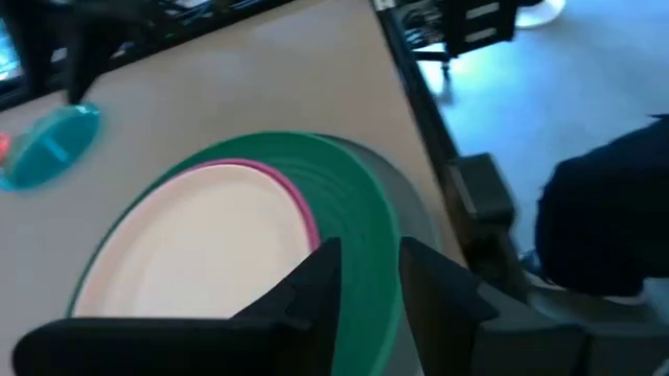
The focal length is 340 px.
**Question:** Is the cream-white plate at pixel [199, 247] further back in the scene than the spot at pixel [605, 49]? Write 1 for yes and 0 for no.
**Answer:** 0

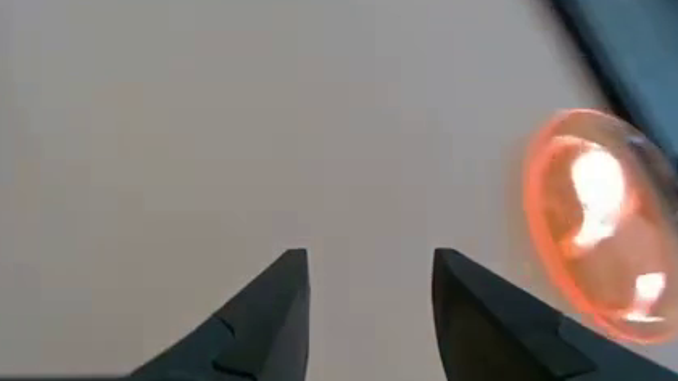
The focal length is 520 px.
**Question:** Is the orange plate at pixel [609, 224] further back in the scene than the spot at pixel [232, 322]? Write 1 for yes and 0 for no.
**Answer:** 1

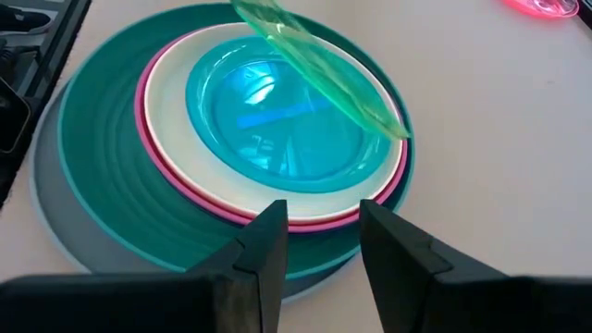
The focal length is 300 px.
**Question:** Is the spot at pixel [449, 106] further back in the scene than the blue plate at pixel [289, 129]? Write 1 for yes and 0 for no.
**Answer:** 1

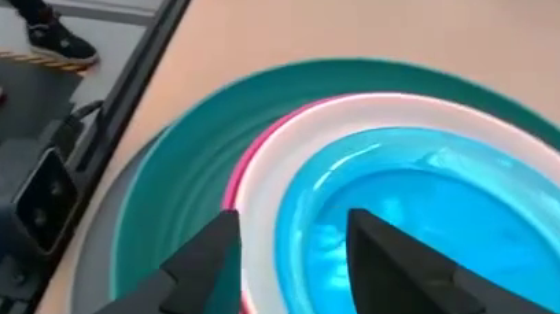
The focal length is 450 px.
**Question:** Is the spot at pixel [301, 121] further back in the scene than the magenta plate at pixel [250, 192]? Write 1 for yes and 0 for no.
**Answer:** 1

